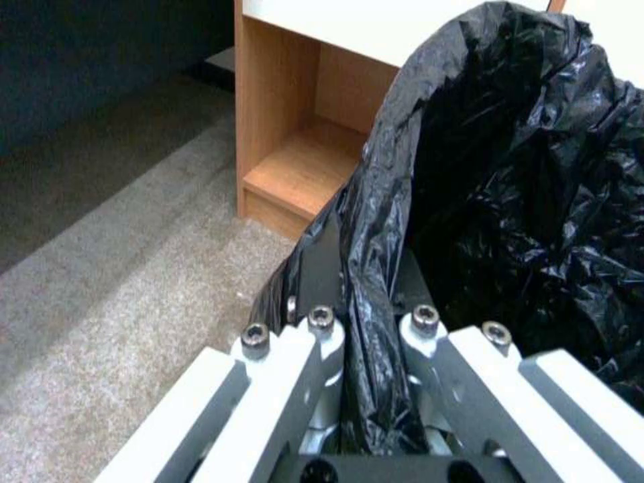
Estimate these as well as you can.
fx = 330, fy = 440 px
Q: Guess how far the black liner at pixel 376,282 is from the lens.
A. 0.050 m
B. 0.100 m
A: B.
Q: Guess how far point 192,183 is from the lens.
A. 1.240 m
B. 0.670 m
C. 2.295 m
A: B.
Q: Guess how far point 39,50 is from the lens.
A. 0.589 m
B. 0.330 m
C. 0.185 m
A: B.
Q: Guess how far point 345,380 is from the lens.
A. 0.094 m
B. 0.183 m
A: A.
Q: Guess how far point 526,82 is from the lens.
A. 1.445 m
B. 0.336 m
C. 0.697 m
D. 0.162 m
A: D.
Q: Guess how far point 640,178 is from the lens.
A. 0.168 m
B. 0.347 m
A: A.
